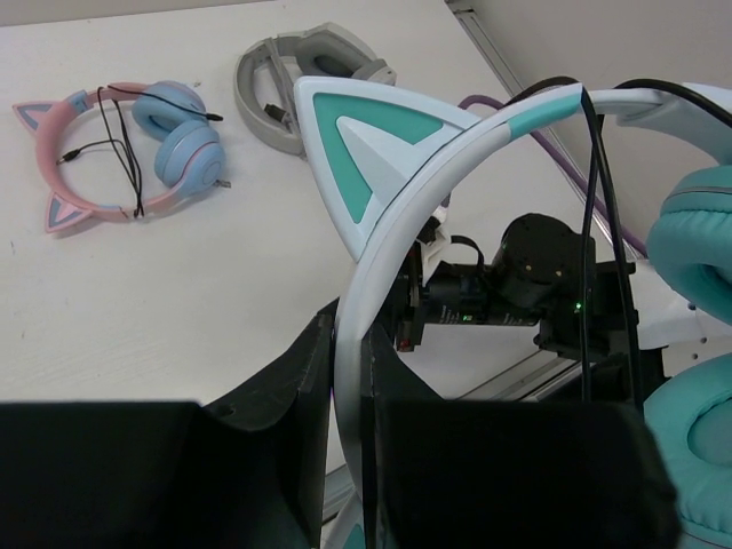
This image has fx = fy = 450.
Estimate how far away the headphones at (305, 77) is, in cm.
64.6
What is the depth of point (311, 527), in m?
0.08
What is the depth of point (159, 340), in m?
0.50
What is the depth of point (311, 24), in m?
0.75
